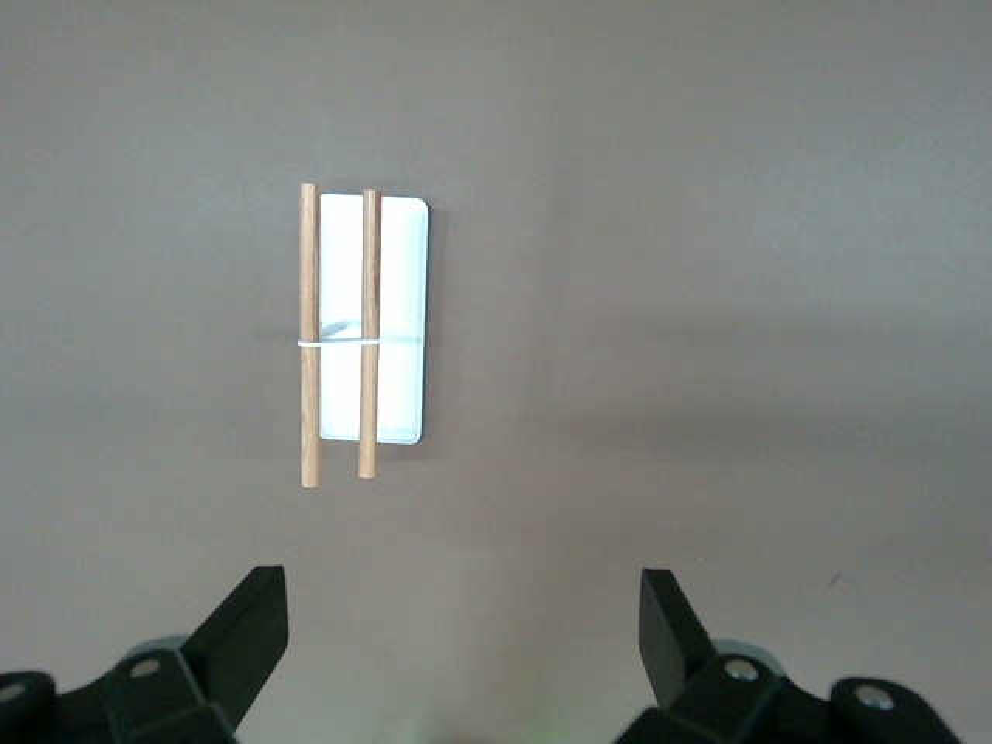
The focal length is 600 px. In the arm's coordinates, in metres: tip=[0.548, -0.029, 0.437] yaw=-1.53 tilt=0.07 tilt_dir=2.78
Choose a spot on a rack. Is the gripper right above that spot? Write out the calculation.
Rack: at (396, 318)
Spot straight below the gripper: (503, 373)
Error right in the image ≈ -0.103 m
Error up in the image ≈ 0.055 m
Image right, in the arm's axes = (cos(yaw), sin(yaw)) = (cos(-1.53), sin(-1.53)) = (0.041, -0.999)
Image up, in the arm's axes = (-sin(yaw), cos(yaw)) = (0.999, 0.041)
Move = error right × image right + error up × image up = -0.103 × (0.041, -0.999) + 0.055 × (0.999, 0.041) = (0.051, 0.105) m
Target = tip + move = (0.548, -0.029) + (0.051, 0.105) = (0.599, 0.076) m
Length of the move = √(0.051² + 0.105²) = 0.117 m
Lined up (within 0.02 m)? 0.117 ≥ 0.02, so no
